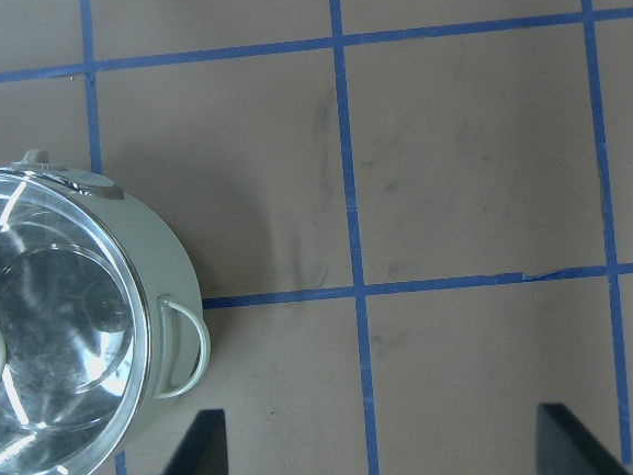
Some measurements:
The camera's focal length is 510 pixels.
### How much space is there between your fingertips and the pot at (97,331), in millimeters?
Something like 368 mm.

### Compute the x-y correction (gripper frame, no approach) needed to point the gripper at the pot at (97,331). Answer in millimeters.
Move 227 mm left and 58 mm down.

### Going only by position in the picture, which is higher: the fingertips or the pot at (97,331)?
In the picture, the pot at (97,331) appears higher than the fingertips.

